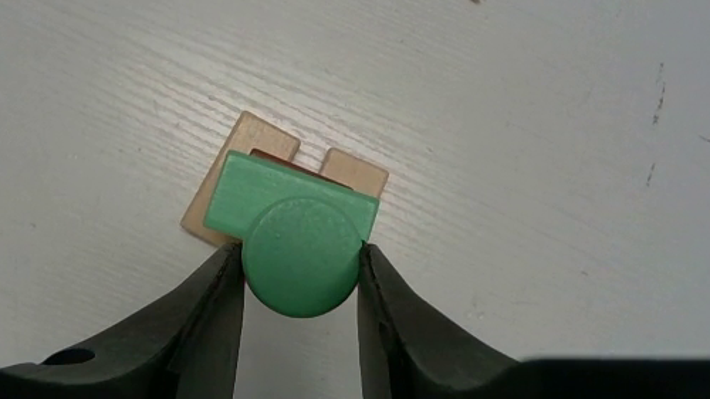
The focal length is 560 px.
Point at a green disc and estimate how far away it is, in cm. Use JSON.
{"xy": [301, 244], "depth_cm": 13.5}
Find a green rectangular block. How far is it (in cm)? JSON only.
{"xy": [254, 183], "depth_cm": 20.3}
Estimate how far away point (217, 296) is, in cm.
10.6
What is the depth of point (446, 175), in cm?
27.2
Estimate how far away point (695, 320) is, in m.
0.279
